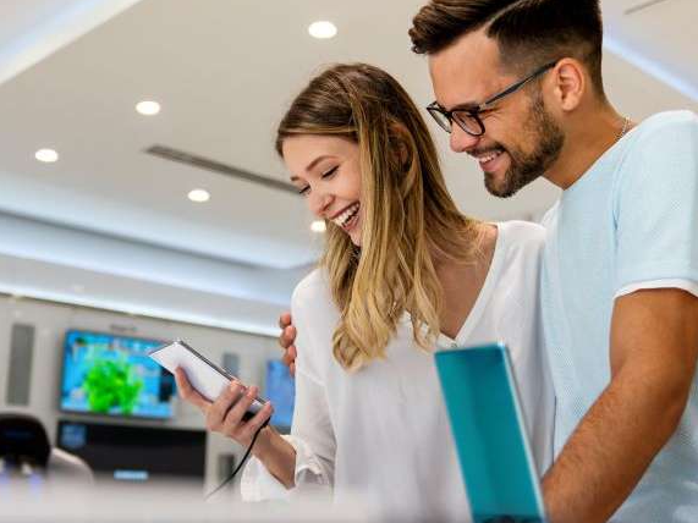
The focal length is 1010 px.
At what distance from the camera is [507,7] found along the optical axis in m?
1.31

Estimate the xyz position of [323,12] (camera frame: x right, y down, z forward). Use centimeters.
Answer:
(-10, -101, 409)

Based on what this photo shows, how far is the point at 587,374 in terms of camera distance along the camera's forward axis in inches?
45.2

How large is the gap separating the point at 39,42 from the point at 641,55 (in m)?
2.76

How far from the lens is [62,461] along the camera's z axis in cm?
335

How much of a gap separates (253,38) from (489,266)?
2938mm

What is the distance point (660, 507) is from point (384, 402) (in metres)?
0.57

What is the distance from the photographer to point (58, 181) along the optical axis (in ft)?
20.6

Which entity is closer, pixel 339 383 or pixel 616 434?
pixel 616 434

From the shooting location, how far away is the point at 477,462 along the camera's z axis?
21.9 inches

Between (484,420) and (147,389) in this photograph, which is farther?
(147,389)

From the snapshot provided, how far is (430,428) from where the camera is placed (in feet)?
5.06

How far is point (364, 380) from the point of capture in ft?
5.13

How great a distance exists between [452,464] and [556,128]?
1.77 feet

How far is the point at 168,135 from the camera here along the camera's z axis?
5386mm

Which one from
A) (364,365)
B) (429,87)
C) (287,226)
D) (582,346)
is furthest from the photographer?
(287,226)

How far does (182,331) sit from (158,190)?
74.9 inches

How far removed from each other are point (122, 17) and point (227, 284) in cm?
482

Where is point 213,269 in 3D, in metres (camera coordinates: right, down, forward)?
(-1.16, 0.07, 8.61)

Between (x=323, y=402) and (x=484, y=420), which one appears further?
(x=323, y=402)

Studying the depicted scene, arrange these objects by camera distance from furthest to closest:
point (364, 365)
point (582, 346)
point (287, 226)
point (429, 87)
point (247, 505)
1. point (287, 226)
2. point (429, 87)
3. point (364, 365)
4. point (582, 346)
5. point (247, 505)

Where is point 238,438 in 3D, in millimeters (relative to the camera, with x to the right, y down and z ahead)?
(-176, 283, 1608)

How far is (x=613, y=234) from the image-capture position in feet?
3.70
